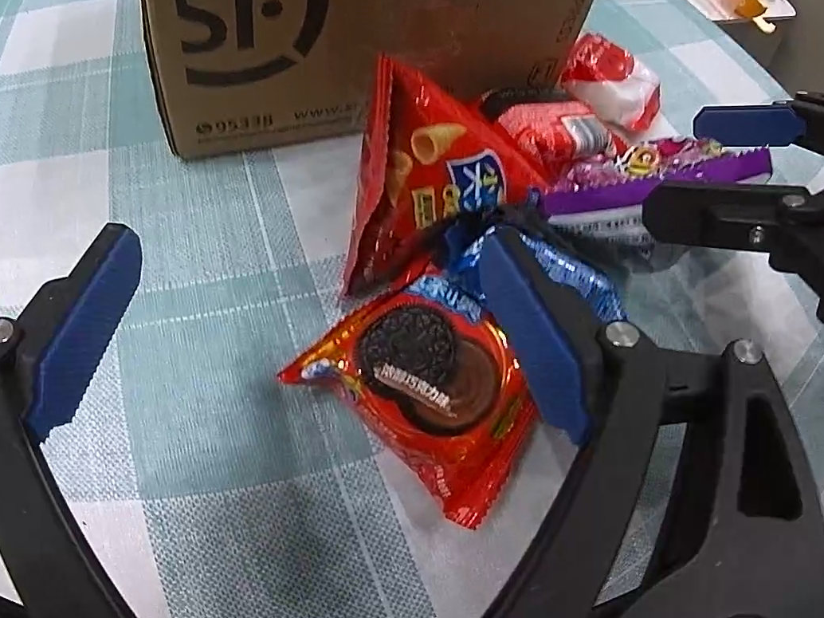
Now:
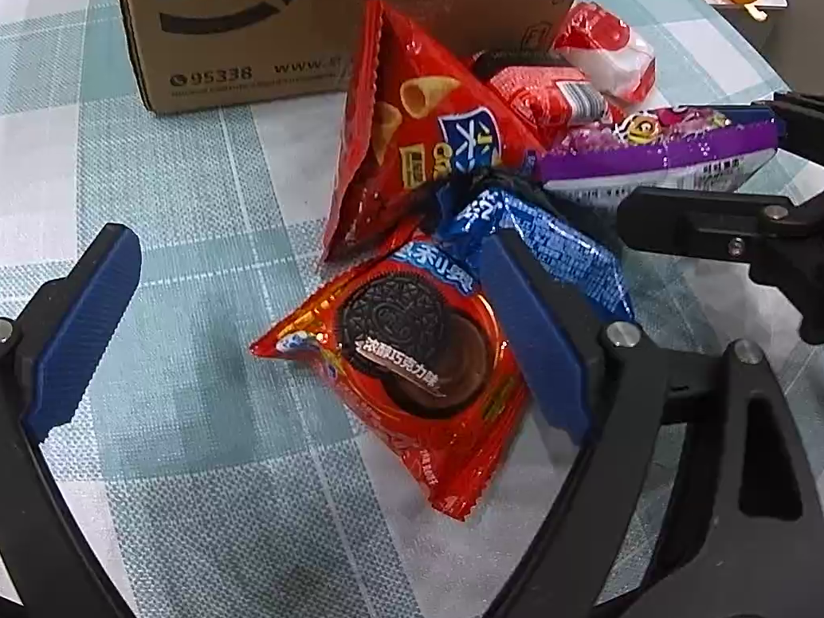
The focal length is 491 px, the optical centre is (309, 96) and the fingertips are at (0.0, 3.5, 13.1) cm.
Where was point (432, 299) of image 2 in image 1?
[443, 328]
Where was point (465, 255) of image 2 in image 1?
[473, 287]
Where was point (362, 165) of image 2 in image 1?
[377, 207]
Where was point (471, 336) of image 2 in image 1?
[480, 360]
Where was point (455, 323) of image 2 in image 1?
[465, 349]
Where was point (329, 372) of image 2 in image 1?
[350, 396]
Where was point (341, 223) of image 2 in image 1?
[359, 260]
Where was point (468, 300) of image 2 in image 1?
[477, 327]
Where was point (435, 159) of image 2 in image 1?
[444, 200]
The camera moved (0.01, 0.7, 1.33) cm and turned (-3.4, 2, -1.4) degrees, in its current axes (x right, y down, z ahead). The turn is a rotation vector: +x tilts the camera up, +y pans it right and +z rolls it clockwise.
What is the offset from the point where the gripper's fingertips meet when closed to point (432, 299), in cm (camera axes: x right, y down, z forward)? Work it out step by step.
In image 1: (443, 328)
Lens distortion: too large to triangulate
Depth ≈ 12.7 cm
Right of the camera ≈ 3.5 cm
Down from the camera ≈ 5.7 cm
Offset = (right, down, depth) − fingertips = (3.5, 5.7, 12.7) − (0.0, 3.5, 13.1) = (3.5, 2.2, -0.4) cm
Would the fingertips close on that exact spot? no
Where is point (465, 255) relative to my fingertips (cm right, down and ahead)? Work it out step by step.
In image 1: (473, 287)
Lens distortion: too large to triangulate
Depth ≈ 13.4 cm
Right of the camera ≈ 4.6 cm
Down from the camera ≈ 4.7 cm
Offset = (right, down, depth) − fingertips = (4.6, 4.7, 13.4) − (0.0, 3.5, 13.1) = (4.6, 1.2, 0.3) cm
Would the fingertips close on that exact spot? maybe
